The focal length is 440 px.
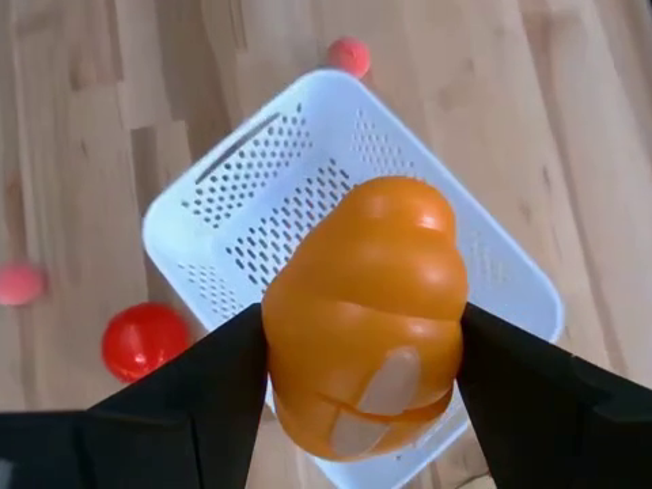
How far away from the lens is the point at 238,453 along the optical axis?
7.9 centimetres

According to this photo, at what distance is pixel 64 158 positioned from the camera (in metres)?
0.331

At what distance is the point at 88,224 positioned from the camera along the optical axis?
324 mm

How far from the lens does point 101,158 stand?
330 millimetres

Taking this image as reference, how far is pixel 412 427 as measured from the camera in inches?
3.47

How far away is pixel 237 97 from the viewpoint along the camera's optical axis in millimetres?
332

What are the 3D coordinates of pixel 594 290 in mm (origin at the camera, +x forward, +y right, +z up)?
(305, 187, -32)

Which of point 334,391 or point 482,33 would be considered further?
point 482,33

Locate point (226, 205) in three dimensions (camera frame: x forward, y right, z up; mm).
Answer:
(294, -67, 26)

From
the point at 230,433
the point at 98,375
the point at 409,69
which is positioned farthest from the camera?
the point at 409,69

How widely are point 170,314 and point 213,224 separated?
6.6cm

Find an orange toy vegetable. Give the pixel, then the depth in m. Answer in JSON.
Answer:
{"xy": [367, 321], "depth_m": 0.081}

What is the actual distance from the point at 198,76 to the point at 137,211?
0.113m

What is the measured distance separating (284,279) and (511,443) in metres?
0.052

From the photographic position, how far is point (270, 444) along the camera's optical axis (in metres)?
0.300

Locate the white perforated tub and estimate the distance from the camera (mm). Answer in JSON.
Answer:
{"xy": [287, 218], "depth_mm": 317}

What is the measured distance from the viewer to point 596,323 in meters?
0.302

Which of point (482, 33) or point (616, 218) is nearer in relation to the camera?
point (616, 218)

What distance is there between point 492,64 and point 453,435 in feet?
0.864
